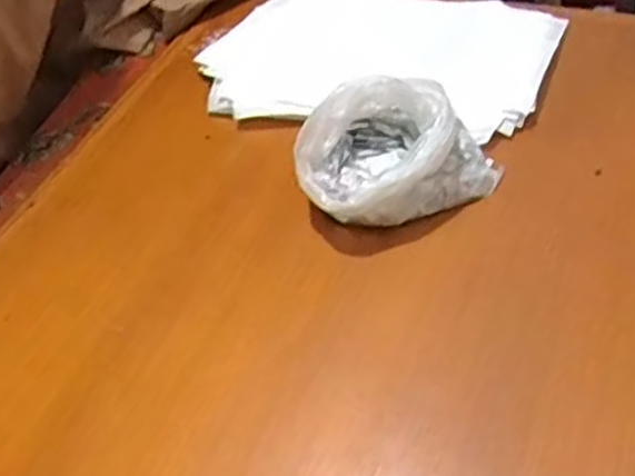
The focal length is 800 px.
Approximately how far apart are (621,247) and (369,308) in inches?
10.39

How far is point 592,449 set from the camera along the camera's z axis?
0.639 m

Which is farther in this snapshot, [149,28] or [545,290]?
[149,28]

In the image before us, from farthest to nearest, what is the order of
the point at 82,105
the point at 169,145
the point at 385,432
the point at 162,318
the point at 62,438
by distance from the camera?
the point at 82,105
the point at 169,145
the point at 162,318
the point at 62,438
the point at 385,432

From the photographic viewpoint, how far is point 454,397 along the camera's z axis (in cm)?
68.0

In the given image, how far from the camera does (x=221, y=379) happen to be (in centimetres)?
75.1

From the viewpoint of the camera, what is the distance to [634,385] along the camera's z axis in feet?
2.230

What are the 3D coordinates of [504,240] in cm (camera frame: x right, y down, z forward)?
(19.1, 0.3, 80.8)

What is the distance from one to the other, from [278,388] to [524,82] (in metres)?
0.571

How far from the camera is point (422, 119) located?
843 millimetres

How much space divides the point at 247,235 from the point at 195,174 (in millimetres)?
133

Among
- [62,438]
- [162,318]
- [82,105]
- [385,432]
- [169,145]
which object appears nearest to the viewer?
[385,432]

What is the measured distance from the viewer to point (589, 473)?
2.058 ft

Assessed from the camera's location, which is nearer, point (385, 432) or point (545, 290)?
point (385, 432)

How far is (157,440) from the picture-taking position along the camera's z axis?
72.3 cm

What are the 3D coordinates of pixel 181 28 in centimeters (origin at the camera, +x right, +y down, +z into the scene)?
(-20.2, -31.3, 120.4)

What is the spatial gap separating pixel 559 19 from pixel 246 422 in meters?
0.662

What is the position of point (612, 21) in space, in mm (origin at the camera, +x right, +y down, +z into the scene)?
(383, -281, 1018)

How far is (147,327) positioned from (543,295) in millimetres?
395

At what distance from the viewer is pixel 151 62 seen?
3.705 feet

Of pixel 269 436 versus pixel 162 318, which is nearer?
pixel 269 436

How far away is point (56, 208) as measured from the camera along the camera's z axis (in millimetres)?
945

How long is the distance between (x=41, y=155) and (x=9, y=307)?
30.6 centimetres
